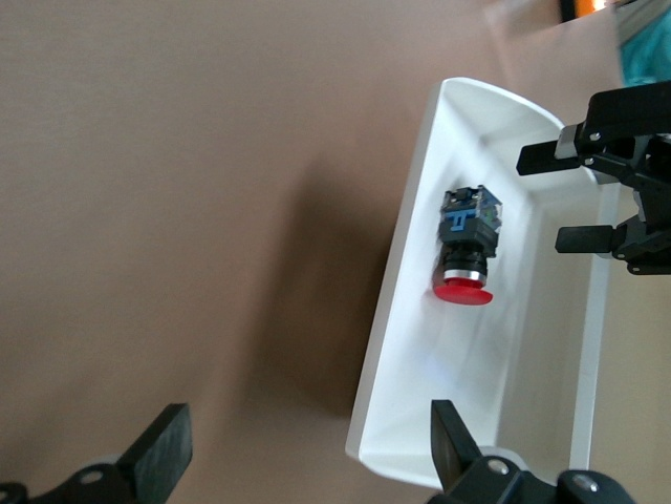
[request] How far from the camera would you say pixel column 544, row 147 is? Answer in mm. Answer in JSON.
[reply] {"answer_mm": 299}
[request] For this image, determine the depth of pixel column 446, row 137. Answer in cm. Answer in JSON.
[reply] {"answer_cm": 30.1}
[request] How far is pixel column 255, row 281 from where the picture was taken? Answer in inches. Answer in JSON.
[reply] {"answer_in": 14.0}
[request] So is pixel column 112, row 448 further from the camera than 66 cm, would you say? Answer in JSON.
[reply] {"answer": false}
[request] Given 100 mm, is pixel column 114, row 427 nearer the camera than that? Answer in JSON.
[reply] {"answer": false}
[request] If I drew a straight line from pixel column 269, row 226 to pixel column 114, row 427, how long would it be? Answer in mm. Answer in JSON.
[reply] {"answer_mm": 194}
